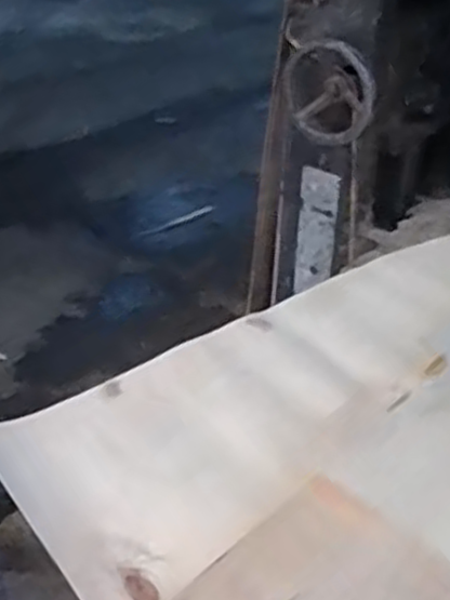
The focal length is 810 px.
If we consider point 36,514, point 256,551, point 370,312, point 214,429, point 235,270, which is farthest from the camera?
point 235,270

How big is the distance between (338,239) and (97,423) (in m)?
0.629

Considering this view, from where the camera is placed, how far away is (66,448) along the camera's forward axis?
827 mm

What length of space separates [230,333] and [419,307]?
24.1cm

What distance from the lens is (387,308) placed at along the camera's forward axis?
3.290ft

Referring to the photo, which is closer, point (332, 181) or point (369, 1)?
point (369, 1)

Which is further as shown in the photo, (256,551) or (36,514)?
(36,514)

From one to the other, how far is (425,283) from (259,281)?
1.666 ft

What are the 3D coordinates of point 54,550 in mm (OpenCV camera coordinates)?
(-149, 219, 730)

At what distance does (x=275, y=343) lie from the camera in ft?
3.172

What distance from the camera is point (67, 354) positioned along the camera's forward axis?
2.294 meters

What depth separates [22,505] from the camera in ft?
2.533

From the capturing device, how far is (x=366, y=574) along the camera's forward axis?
62.7 centimetres

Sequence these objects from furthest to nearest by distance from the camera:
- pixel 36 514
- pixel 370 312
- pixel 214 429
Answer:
1. pixel 370 312
2. pixel 214 429
3. pixel 36 514

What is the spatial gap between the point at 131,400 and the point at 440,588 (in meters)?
0.389

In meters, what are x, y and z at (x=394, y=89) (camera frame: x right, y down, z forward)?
(0.265, -0.330, 1.234)

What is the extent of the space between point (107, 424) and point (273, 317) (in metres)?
0.258

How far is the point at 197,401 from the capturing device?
2.931ft

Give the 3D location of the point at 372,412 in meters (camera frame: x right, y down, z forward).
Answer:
(0.138, 0.104, 0.755)

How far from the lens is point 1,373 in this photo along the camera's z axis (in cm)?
220.8

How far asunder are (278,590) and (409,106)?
3.193 ft

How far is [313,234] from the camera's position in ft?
4.583

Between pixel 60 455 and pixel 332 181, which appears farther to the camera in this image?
pixel 332 181
